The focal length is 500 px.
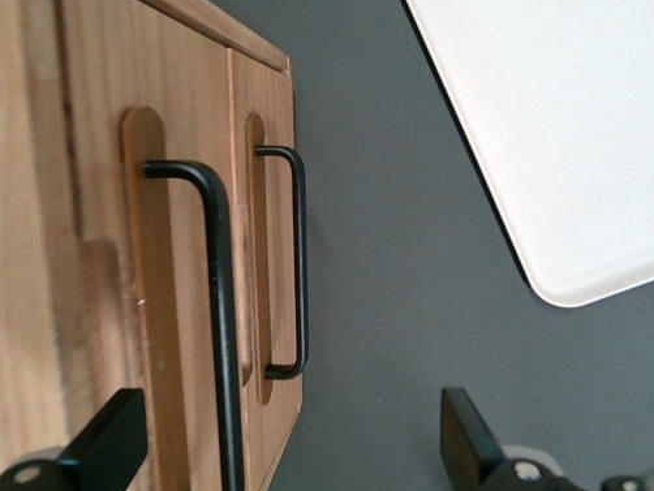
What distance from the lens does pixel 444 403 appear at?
13.0 centimetres

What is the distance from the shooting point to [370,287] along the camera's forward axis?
486mm

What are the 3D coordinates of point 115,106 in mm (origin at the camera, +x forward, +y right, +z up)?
(171, -74, 49)

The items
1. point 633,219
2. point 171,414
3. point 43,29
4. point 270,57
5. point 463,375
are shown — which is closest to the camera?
point 43,29

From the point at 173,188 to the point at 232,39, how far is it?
0.132 m

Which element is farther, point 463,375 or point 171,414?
point 463,375

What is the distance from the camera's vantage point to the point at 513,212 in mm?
446

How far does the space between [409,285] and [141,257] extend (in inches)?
13.08

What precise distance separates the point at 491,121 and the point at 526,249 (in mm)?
118

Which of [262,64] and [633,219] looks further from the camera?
[633,219]

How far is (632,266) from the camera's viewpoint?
0.439 m

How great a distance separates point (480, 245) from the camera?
18.06 inches

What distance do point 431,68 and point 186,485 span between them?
14.46 inches

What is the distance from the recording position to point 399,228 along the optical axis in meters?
0.469

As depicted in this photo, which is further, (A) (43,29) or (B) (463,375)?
(B) (463,375)

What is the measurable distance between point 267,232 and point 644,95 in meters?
0.327

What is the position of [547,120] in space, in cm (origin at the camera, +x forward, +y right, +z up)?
(42.4, 18.8, 10.7)

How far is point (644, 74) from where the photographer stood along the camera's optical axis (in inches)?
15.90

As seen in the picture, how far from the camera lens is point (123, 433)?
129mm

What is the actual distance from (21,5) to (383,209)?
36.2 cm

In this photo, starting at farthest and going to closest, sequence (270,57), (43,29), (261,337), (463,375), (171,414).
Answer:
(463,375) → (270,57) → (261,337) → (171,414) → (43,29)

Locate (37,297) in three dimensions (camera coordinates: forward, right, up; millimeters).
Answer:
(150, -88, -16)

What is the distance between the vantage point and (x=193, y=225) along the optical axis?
0.226 m
